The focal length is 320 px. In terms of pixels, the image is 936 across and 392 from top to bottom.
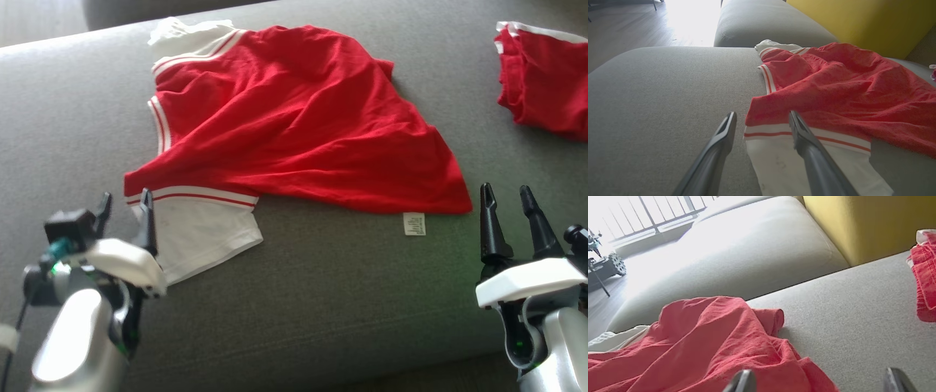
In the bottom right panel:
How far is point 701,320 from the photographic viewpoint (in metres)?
0.332

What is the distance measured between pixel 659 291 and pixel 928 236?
611 millimetres

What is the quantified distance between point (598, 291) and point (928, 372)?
2.725 m

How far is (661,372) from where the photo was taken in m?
0.299

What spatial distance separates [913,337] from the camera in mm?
255

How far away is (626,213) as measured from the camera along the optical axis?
348.9cm

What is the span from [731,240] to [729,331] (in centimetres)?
67.3

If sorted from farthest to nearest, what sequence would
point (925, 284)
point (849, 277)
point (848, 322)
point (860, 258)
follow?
point (860, 258)
point (849, 277)
point (848, 322)
point (925, 284)

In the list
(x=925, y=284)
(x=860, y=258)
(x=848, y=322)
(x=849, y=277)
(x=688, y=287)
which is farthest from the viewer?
(x=688, y=287)

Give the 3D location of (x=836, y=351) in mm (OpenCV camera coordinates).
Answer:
(65, 51, 275)

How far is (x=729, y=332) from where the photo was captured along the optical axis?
302 mm

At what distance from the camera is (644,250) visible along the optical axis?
3.468 metres

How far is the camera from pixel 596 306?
87.66 inches

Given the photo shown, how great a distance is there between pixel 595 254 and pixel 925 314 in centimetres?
299.0

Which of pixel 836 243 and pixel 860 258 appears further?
pixel 836 243

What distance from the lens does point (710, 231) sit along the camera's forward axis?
1.205m

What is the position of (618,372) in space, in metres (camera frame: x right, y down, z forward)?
(-0.145, 0.081, 0.346)

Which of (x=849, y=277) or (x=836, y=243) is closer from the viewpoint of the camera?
(x=849, y=277)

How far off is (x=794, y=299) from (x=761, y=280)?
258mm

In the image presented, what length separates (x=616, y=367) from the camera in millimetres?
350

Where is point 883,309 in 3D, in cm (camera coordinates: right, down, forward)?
(12.1, 1.5, 30.7)

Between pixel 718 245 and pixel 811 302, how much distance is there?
620 millimetres
